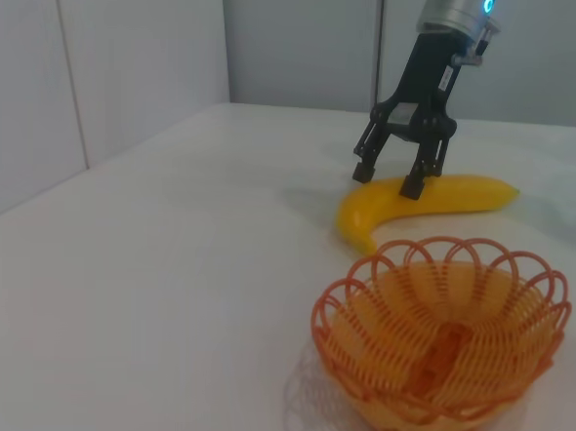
- Tell me the distance from the camera to the spot at (267, 26). Use a full sentence.
- The spot at (267, 26) appears at a camera distance of 907mm.
- Is the gap between the camera and the spot at (187, 354) smaller than 620mm? Yes or no?
- yes
- Which of the spot at (407, 357) and the spot at (374, 426) is at the greater distance from the camera? Use a full sentence.
- Between the spot at (374, 426) and the spot at (407, 357), the one that lies farther from the camera is the spot at (407, 357).
- Tell me the distance from the camera to the spot at (553, 416). Use a full sentence.
- The spot at (553, 416) lies at roughly 318mm from the camera.
